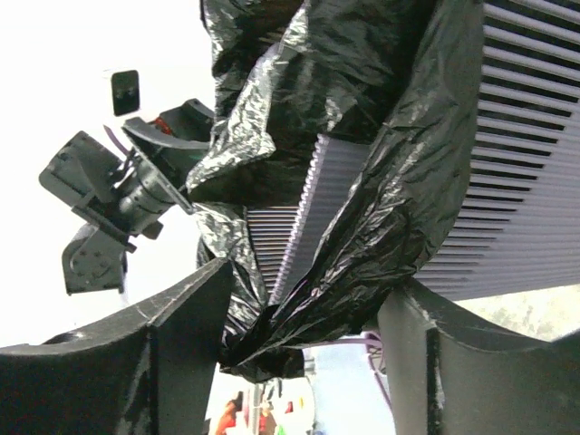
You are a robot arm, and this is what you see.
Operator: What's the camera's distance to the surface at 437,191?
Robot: about 9.8 cm
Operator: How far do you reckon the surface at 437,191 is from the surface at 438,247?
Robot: about 1.6 cm
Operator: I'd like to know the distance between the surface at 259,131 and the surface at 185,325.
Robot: about 6.4 cm
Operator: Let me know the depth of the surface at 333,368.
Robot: about 80.0 cm
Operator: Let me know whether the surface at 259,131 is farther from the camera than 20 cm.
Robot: nope
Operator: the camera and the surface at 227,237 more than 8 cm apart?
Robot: yep
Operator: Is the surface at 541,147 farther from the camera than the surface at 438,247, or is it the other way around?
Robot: the surface at 541,147
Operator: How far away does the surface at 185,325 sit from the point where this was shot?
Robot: about 9.8 cm
